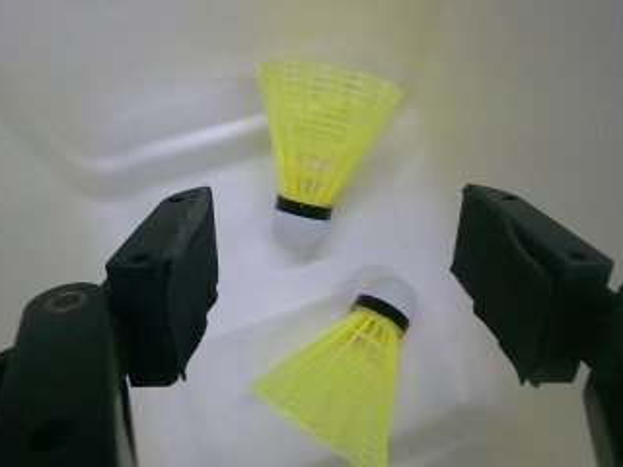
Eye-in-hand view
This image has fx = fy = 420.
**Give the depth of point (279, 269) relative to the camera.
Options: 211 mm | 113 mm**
211 mm

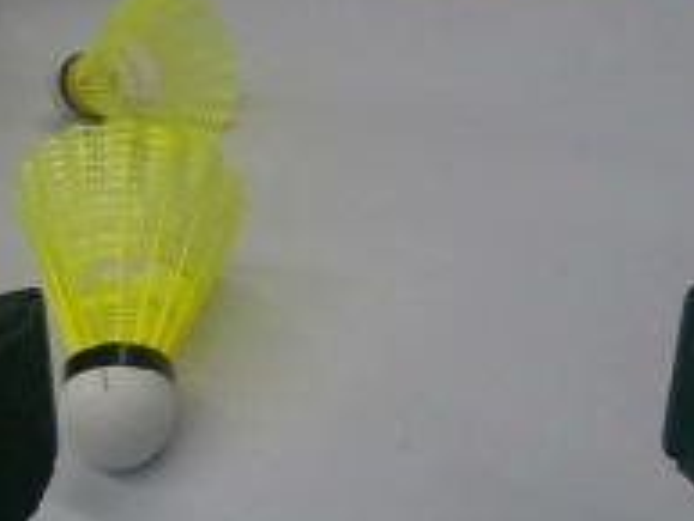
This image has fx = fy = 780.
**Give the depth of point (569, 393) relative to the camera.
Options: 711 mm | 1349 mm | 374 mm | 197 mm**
197 mm

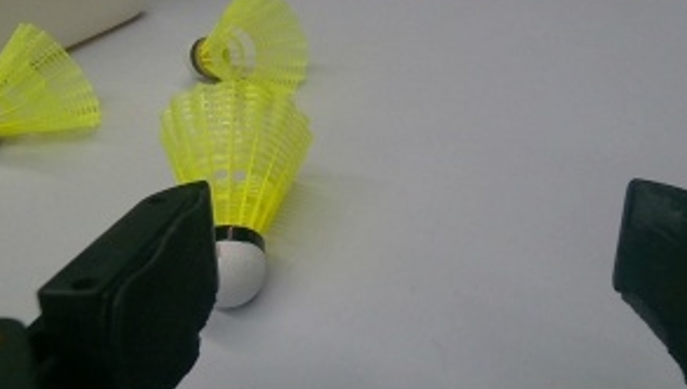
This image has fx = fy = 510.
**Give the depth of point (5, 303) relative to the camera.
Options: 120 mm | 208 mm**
208 mm

